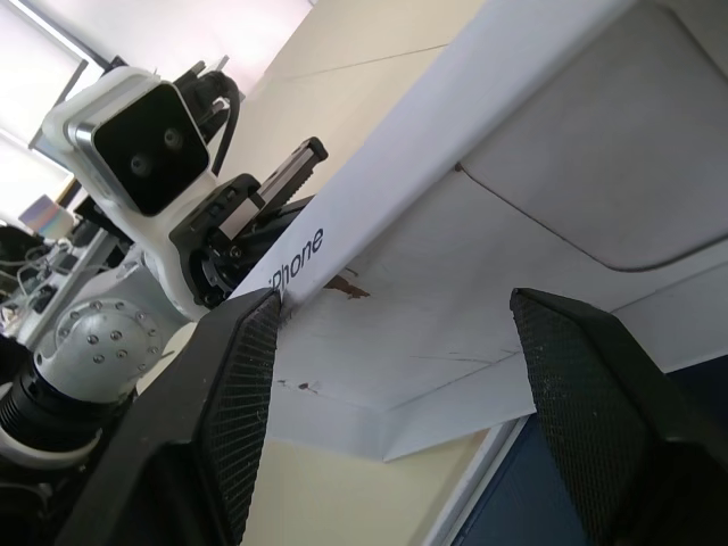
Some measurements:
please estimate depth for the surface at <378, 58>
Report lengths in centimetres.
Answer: It's 43.1 cm away.
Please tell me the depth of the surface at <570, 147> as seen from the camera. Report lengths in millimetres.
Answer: It's roughly 86 mm from the lens.
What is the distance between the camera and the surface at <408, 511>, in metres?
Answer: It's about 0.168 m away.
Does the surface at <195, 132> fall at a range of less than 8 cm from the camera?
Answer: no
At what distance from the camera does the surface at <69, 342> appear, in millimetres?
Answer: It's 233 mm away.
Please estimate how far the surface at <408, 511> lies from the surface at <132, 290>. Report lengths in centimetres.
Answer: Somewhere around 17.4 cm.
